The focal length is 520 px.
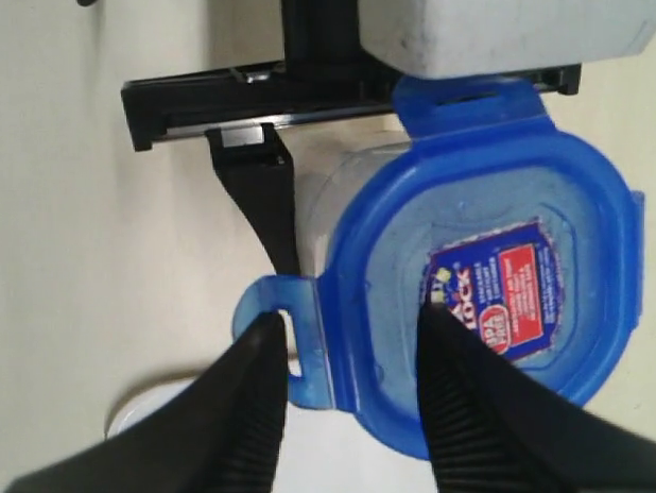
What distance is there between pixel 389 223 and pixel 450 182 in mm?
19

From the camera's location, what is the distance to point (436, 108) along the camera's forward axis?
0.136 meters

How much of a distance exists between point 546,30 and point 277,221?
0.309 feet

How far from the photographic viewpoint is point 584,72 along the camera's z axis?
353mm

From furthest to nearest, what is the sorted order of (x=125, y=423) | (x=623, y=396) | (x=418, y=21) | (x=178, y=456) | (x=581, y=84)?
(x=623, y=396), (x=581, y=84), (x=125, y=423), (x=418, y=21), (x=178, y=456)

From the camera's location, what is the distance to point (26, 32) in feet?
0.762

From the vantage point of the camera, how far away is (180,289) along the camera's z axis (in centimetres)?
28.2

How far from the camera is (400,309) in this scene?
0.429ft

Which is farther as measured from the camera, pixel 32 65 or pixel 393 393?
pixel 32 65

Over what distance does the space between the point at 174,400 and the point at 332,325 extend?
0.179 feet

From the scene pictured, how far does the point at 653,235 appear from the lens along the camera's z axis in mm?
412

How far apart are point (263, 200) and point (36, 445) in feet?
0.656

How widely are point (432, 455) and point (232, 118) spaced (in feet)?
0.363

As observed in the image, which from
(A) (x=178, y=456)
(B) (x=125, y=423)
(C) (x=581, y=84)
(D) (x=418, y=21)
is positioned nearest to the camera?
(A) (x=178, y=456)

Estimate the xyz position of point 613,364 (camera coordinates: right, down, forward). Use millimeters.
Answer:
(84, 35, 157)

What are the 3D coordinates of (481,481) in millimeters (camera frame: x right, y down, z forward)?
(21, 32, 73)

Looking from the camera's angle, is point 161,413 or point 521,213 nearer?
point 161,413

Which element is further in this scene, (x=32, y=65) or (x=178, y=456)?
(x=32, y=65)

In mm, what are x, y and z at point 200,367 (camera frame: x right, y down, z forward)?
(-71, 67, 296)

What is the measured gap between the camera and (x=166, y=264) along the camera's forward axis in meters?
0.276

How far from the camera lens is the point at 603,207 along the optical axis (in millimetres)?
145

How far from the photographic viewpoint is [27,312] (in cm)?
25.7

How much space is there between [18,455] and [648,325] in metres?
0.447
